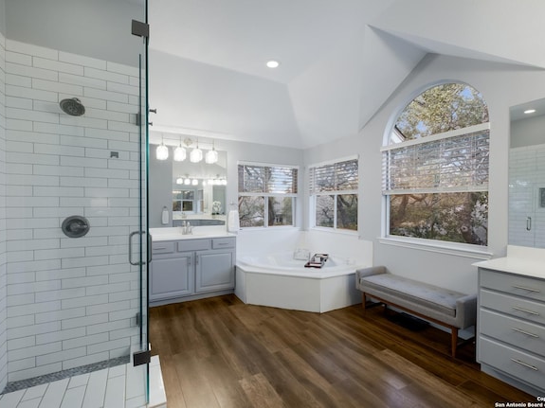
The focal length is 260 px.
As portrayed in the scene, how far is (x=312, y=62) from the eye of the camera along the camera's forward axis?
3.06m

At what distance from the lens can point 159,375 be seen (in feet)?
5.65

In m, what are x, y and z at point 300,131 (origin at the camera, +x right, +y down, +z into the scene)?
(0.49, -1.25, 4.49)

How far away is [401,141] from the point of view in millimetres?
3276

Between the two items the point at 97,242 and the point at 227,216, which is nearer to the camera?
the point at 97,242

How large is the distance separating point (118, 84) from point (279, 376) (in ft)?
8.82

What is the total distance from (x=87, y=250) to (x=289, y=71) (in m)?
2.87

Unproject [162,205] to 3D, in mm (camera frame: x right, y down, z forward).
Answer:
(-1591, 29, 3806)

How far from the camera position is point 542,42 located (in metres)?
1.93

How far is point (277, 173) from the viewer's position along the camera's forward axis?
4.78 metres

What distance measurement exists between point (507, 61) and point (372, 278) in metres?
2.40

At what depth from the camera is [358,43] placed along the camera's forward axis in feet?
8.51

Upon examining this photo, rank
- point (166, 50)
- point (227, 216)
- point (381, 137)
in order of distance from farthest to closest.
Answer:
point (227, 216), point (381, 137), point (166, 50)

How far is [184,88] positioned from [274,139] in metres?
1.75

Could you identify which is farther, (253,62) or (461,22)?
(253,62)

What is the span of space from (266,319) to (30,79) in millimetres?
3008

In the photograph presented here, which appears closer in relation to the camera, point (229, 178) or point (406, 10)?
point (406, 10)

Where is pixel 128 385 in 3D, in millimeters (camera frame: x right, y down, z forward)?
(-893, 1130, 1632)

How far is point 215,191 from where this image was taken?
13.8ft

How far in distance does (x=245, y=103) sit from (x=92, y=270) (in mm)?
2739

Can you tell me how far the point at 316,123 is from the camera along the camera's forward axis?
4106 millimetres

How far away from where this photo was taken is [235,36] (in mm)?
2538

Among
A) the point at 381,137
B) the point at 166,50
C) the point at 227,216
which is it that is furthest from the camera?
the point at 227,216
